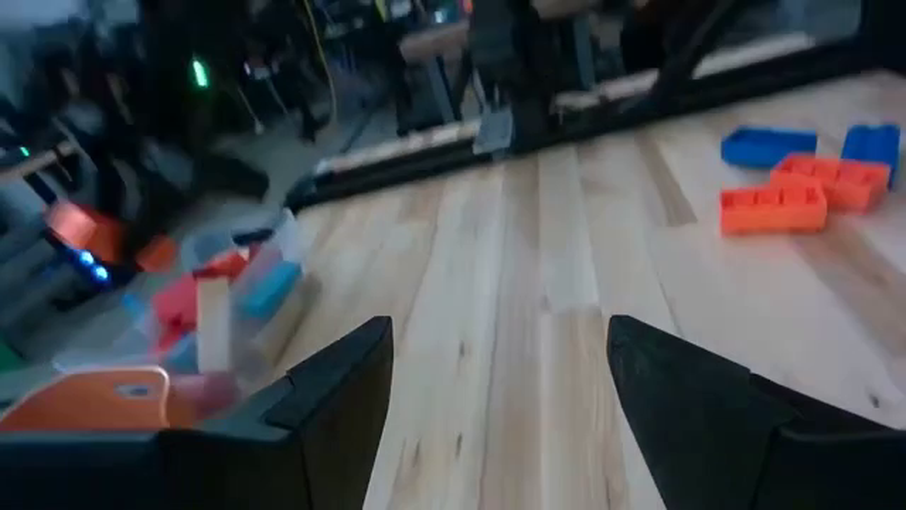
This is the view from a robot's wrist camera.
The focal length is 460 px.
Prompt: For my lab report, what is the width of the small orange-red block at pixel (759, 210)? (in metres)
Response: 0.033

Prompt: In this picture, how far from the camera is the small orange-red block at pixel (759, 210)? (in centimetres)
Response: 32.7

